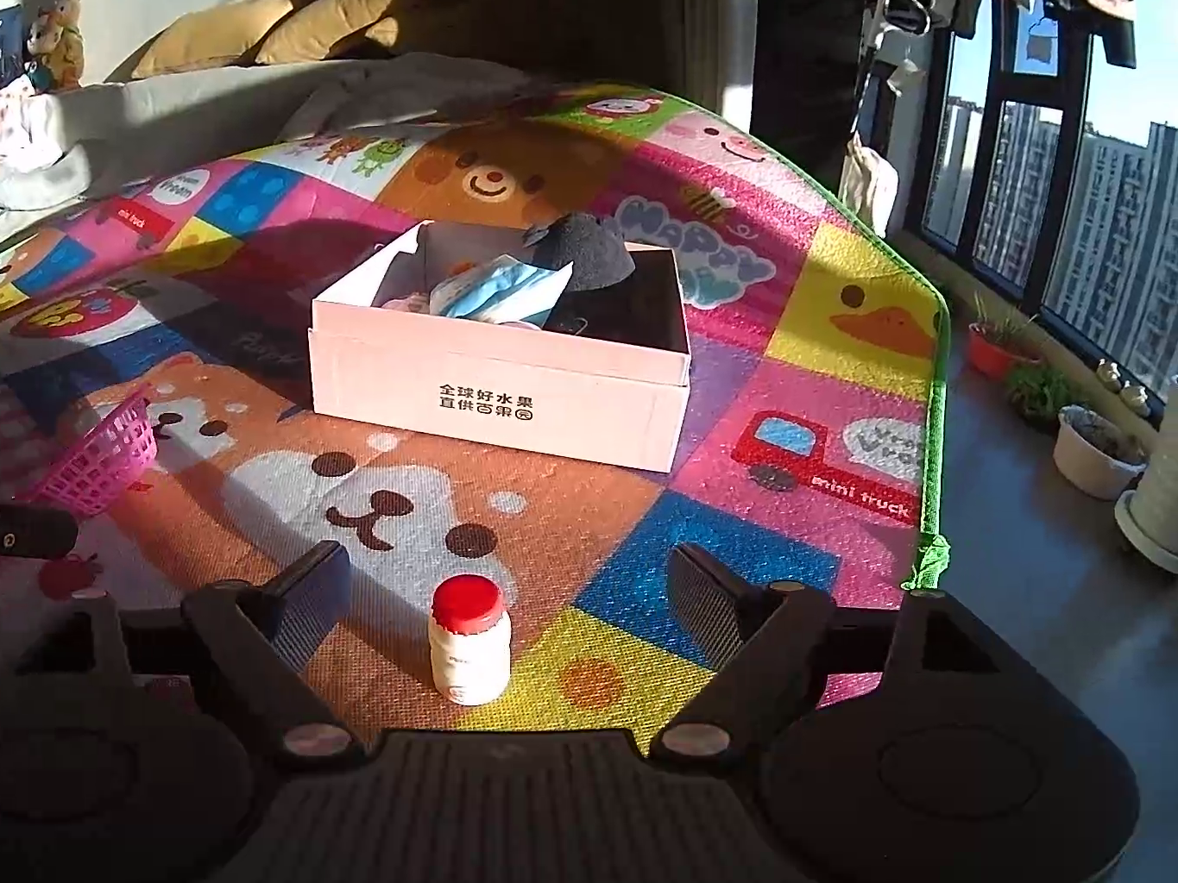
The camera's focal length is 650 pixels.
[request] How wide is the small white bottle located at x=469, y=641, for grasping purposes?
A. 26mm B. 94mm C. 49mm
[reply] A. 26mm
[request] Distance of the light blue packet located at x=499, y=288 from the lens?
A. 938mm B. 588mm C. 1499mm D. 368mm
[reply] D. 368mm
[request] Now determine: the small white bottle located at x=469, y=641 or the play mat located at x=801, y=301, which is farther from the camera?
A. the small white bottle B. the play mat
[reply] B. the play mat
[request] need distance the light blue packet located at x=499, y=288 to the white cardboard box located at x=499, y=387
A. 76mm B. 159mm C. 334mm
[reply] A. 76mm
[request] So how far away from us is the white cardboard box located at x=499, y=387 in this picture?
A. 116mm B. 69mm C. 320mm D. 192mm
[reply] C. 320mm
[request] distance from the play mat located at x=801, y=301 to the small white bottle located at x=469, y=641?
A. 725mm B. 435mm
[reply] B. 435mm
